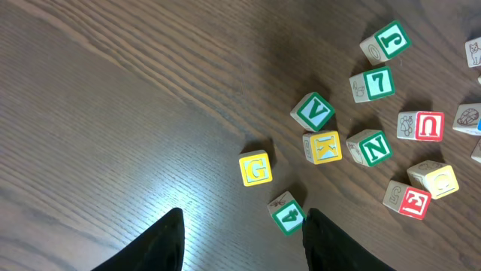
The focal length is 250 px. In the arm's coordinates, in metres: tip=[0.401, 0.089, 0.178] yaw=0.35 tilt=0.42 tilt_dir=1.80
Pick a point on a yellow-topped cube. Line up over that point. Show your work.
Yellow-topped cube: at (254, 164)
Spot straight below the gripper: (233, 159)
Offset right in the image ≈ 0.022 m
Offset up in the image ≈ -0.001 m
Image right, in the arm's axes = (cos(yaw), sin(yaw)) = (cos(0.35), sin(0.35)) = (0.939, 0.343)
Image up, in the arm's axes = (-sin(yaw), cos(yaw)) = (-0.343, 0.939)
Move = offset right × image right + offset up × image up = 0.022 × (0.939, 0.343) + (-0.001) × (-0.343, 0.939) = (0.021, 0.007) m
Target = tip + move = (0.401, 0.089) + (0.021, 0.007) = (0.422, 0.096) m
Length of the move = √(0.021² + 0.007²) = 0.022 m
Lined up to begin with (within 0.02 m)? 0.022 ≥ 0.02, so no
